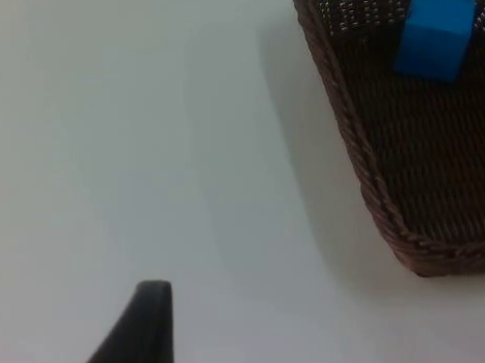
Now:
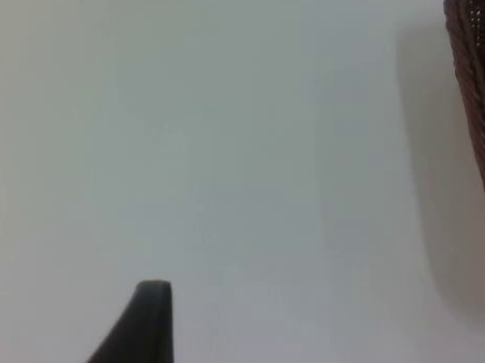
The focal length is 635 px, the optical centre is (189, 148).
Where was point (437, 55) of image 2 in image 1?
[296, 48]
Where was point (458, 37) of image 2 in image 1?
[310, 30]
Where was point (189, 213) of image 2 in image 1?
[78, 243]
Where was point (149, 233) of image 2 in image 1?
[38, 272]
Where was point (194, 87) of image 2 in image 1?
[66, 112]
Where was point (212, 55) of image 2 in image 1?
[80, 77]
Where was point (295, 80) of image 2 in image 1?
[166, 90]
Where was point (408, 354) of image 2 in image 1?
[311, 343]
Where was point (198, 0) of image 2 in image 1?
[58, 22]
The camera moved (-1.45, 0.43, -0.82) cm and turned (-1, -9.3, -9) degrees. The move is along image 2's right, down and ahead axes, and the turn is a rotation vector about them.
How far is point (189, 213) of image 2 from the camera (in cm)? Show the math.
Match in image 1: (78, 243)
Lens distortion: small
With the camera's turn undone = (78, 243) rotated by (1, 9.3, 9) degrees = (170, 220)
Shift in x = 170 − 189 = -19 px
Pixels from centre = 170 − 189 = -19 px
Depth = (focal length × move right − pixels from centre × move ahead) / shift = (635 × (-1.45) − (-19) × (-0.82)) / (-19) = (-920.75 − 15.58) / (-19) = -936.33 / (-19) = 49.3 cm
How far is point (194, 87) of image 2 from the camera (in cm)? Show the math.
Match in image 1: (66, 112)
Lens distortion: small
With the camera's turn undone = (66, 112) rotated by (1, 9.3, 9) degrees = (178, 91)
Shift in x = 178 − 194 = -16 px
Pixels from centre = 178 − 189 = -11 px
Depth = (focal length × move right − pixels from centre × move ahead) / shift = (635 × (-1.45) − (-11) × (-0.82)) / (-16) = (-920.75 − 9.02) / (-16) = -929.77 / (-16) = 58.1 cm
